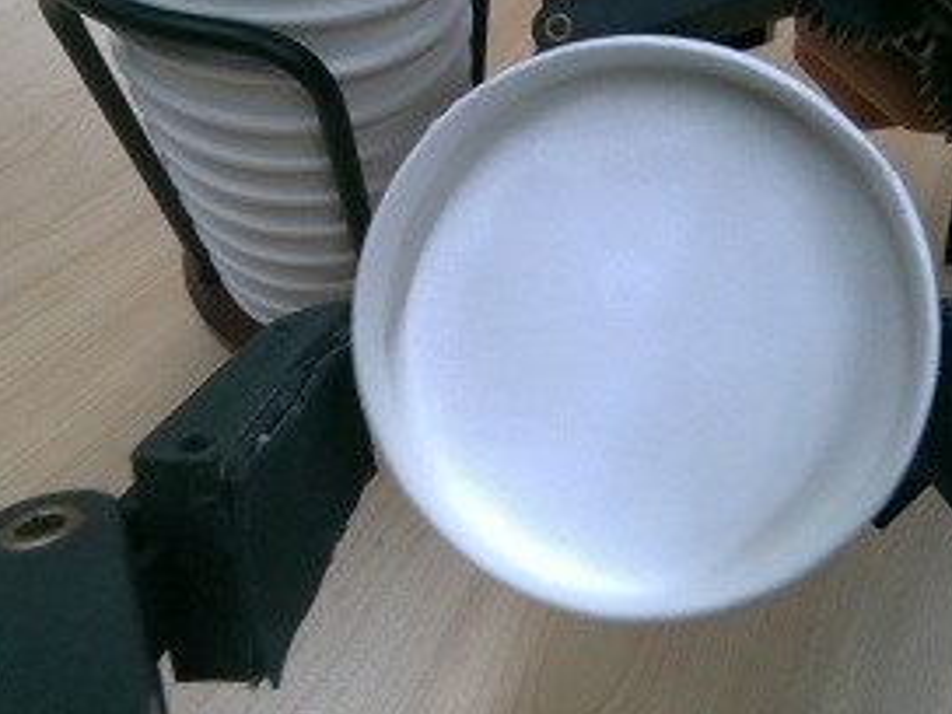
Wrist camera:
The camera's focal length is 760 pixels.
Query: Planning a pinch grasp: is the white paper cup at x=649, y=309 narrower than the 4 cm finger gap? Reply YES or NO.
Result: NO
Query: How far does the white paper cup at x=649, y=309 lie from the point of view of this shot? Roughly is fine.
Result: approximately 8 cm
